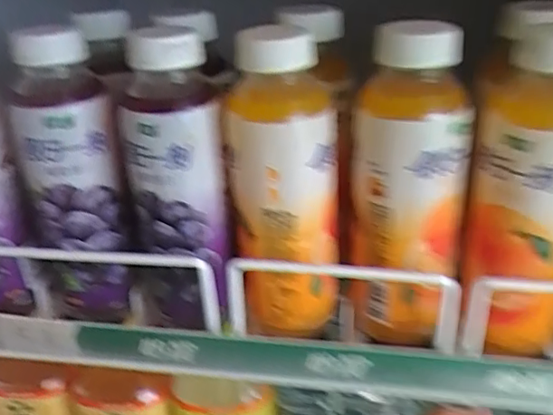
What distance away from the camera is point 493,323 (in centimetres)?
33.7

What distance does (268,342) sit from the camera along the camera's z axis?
34.7cm

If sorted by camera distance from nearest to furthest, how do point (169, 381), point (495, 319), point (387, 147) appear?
point (387, 147), point (495, 319), point (169, 381)

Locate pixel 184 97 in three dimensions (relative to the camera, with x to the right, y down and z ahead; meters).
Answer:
(-0.052, -0.062, 0.320)

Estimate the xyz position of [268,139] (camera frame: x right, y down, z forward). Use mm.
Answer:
(-4, -36, 301)

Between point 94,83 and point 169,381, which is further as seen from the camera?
point 169,381

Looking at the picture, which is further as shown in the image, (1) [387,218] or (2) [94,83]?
(2) [94,83]

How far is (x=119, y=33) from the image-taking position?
38.7 centimetres

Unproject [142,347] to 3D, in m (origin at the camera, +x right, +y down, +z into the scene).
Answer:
(-0.087, 0.091, 0.369)

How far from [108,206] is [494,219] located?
235 mm

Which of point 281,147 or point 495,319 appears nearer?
point 281,147

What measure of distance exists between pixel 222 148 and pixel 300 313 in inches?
4.65

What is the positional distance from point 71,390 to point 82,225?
0.561 feet

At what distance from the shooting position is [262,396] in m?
0.443

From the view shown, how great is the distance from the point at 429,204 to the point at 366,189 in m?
0.036

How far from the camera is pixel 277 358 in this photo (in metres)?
0.351

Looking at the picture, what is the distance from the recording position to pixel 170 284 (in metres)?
0.363

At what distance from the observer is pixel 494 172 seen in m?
0.305

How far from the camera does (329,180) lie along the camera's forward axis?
32.6 cm

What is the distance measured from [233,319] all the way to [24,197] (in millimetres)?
167

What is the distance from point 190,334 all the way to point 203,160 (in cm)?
11.2

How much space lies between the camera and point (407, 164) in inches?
11.72

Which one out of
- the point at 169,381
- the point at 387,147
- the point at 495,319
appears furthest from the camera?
the point at 169,381
